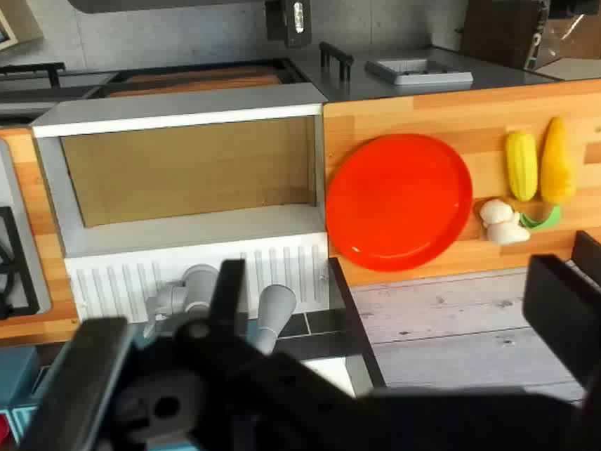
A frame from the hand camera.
Say the depth of the white rectangular sink at 179,108.
[a] 39.5 centimetres
[b] 14.0 centimetres
[c] 23.5 centimetres
[d] 66.4 centimetres

d

For this image, determine the depth of the wooden counter at 407,116.
[a] 132.2 centimetres
[b] 61.1 centimetres

b

Quick one: depth of the round red-orange plastic plate at 399,203?
[a] 196.2 centimetres
[b] 64.5 centimetres
[c] 342.2 centimetres
[d] 112.5 centimetres

b

Which is further off, the point at 243,291 or the point at 263,230?
[a] the point at 263,230
[b] the point at 243,291

a

Is distance camera to the point at 516,286 smaller than 150 centimetres?
[a] No
[b] Yes

b

